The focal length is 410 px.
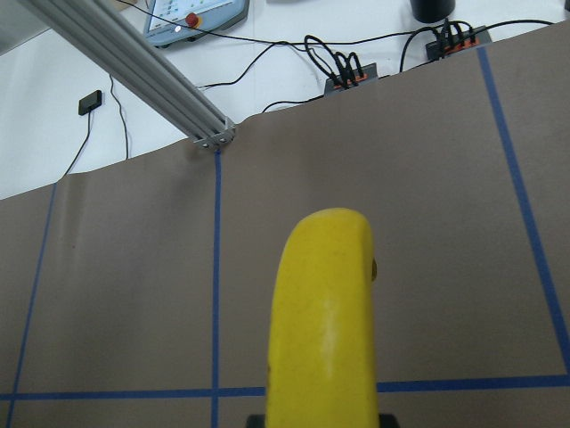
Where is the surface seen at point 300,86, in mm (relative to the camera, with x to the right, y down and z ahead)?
(29, -243, 790)

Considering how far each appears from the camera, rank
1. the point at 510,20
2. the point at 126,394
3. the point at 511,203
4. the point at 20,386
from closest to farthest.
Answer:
1. the point at 511,203
2. the point at 126,394
3. the point at 510,20
4. the point at 20,386

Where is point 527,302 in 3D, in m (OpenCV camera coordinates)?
(0.243, 0.091, 0.411)

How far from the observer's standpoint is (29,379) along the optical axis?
0.695 m

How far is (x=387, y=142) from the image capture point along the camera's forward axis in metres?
0.546

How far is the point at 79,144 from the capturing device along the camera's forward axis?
3.522ft

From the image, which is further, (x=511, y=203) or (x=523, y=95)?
(x=523, y=95)

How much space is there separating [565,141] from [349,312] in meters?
0.442

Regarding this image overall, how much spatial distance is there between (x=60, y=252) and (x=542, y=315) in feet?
2.549

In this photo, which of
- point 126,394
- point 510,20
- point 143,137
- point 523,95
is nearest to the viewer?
point 523,95

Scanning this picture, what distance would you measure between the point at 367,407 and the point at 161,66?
19.98 inches

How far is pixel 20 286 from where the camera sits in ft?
2.614

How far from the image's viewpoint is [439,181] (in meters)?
0.496

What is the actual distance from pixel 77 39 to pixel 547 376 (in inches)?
23.35

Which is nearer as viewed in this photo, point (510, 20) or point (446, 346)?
point (446, 346)

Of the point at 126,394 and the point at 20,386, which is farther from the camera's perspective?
the point at 20,386

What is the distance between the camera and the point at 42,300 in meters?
0.753

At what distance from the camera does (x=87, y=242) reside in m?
0.751

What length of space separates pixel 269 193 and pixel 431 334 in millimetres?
292

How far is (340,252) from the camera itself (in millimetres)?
147

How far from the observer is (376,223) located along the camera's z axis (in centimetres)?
51.4

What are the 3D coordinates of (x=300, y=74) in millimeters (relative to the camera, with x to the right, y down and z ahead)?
(30, -269, 801)

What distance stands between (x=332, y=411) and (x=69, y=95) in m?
1.306
